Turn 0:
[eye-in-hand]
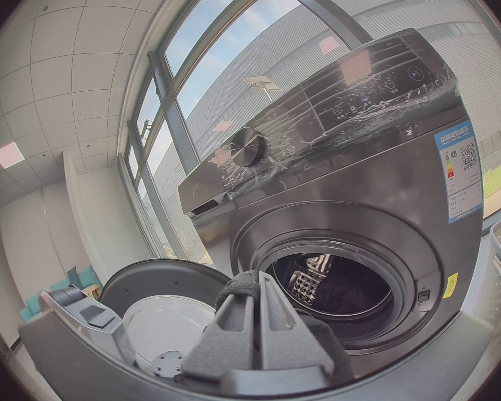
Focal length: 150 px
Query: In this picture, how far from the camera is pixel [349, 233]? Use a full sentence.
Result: As far as I can tell, pixel [349, 233] is 0.180 m from the camera.
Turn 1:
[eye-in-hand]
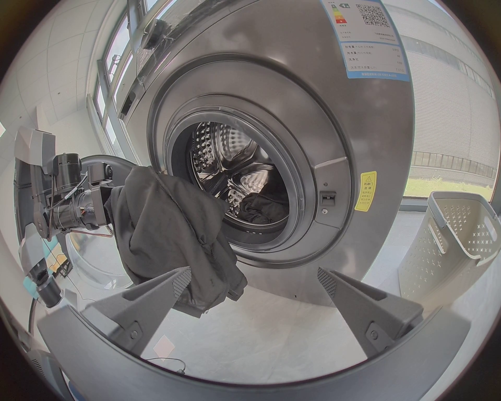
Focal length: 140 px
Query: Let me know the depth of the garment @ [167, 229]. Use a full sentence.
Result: Along the camera's viewing axis, the garment @ [167, 229] is 0.161 m out.
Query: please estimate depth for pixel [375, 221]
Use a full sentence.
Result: The z-distance from the camera to pixel [375, 221] is 0.140 m.
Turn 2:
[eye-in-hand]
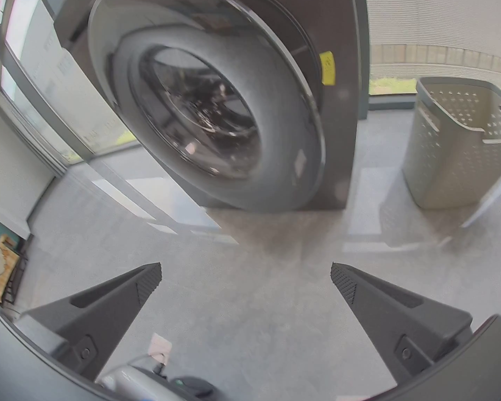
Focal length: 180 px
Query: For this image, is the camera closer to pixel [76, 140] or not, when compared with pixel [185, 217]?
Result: no
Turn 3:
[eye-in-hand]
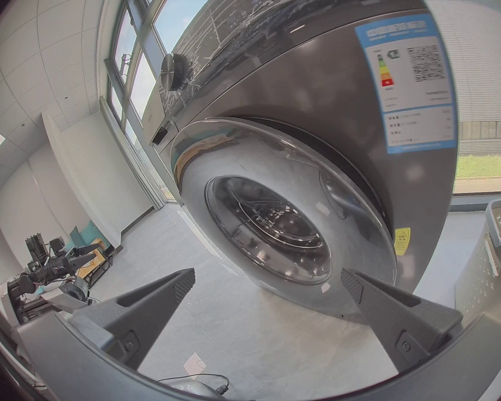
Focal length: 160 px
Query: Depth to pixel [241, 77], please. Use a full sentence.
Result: Pixel [241, 77] lies at roughly 0.138 m from the camera.
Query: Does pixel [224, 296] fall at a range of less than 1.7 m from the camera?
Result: yes
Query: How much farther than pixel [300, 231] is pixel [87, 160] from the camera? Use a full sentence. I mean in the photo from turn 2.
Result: The camera's distance to pixel [87, 160] is greater than its distance to pixel [300, 231] by 1.216 m.
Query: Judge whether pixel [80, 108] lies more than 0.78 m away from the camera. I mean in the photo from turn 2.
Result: yes
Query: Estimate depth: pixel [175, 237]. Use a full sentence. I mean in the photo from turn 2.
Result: Pixel [175, 237] sits 0.765 m from the camera.
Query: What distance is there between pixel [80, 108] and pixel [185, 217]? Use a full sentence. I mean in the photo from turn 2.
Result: Pixel [80, 108] and pixel [185, 217] sit about 1.706 m from each other.
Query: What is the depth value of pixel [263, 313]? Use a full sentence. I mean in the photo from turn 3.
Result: As far as I can tell, pixel [263, 313] is 0.594 m from the camera.
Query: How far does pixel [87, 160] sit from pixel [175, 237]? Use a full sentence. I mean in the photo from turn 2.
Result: A string stretched from pixel [175, 237] to pixel [87, 160] would measure 2.218 m.
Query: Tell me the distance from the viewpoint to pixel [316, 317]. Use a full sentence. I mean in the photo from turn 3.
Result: As far as I can tell, pixel [316, 317] is 0.476 m from the camera.
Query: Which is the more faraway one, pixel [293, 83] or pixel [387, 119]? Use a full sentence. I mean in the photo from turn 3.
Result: Of the pair pixel [293, 83] and pixel [387, 119], the one farther out is pixel [293, 83].
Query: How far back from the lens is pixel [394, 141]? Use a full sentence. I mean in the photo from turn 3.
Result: Pixel [394, 141] lies at roughly 0.094 m from the camera.
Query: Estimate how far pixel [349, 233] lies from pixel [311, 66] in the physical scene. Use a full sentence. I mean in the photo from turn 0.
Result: A string stretched from pixel [311, 66] to pixel [349, 233] would measure 0.867 m.
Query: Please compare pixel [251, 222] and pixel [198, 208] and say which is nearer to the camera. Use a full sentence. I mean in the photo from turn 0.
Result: Looking at pixel [251, 222] and pixel [198, 208], the camera sits closer to pixel [251, 222].
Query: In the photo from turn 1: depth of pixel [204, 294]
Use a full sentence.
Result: In camera coordinates, pixel [204, 294] has a depth of 0.165 m.
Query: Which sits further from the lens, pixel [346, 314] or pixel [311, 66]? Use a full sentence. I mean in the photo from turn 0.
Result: Of pixel [311, 66] and pixel [346, 314], the one with the larger depth is pixel [311, 66].
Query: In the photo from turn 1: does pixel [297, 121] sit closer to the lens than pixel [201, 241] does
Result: yes
